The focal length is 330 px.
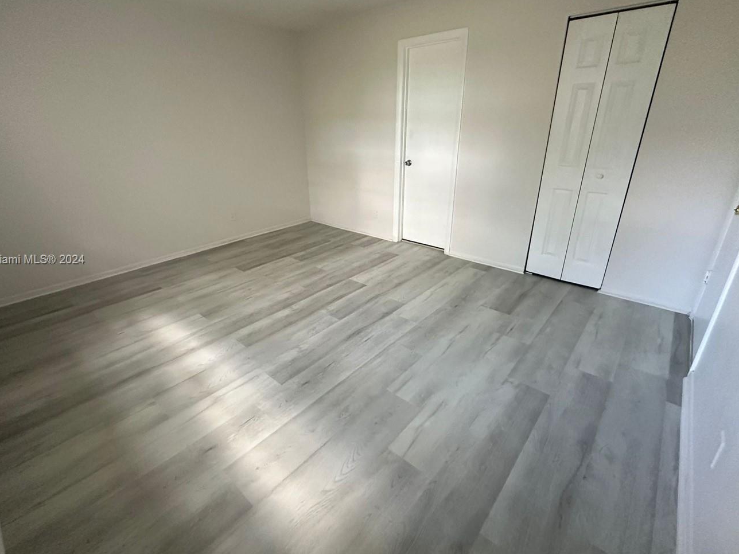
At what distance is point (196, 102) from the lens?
3513mm

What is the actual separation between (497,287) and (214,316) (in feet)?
8.18

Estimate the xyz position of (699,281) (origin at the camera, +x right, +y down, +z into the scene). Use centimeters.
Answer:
(245, 2, 261)

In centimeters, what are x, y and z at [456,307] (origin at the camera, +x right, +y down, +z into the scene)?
(71, 24, 281)

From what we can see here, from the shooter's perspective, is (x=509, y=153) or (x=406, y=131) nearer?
(x=509, y=153)

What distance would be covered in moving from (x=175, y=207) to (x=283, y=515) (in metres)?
3.45

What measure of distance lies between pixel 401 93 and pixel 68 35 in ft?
10.1

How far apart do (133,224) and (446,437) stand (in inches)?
142

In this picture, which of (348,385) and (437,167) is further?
(437,167)

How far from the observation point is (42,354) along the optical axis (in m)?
2.20

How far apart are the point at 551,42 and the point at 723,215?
1.79m

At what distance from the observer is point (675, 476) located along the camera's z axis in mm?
1547

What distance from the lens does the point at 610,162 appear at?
2.72m

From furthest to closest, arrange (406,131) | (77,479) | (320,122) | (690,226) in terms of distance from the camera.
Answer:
(320,122)
(406,131)
(690,226)
(77,479)

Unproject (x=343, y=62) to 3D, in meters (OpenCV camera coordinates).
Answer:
(-0.33, -2.65, 3.97)

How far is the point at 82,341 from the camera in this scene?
7.68ft

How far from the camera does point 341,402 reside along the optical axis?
1.88 m

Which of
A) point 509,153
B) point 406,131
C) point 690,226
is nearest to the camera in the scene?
point 690,226

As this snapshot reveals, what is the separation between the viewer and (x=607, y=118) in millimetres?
2640

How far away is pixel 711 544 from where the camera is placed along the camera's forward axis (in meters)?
1.12

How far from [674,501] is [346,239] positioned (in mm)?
3654

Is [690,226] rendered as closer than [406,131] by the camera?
Yes

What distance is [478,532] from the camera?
132 cm
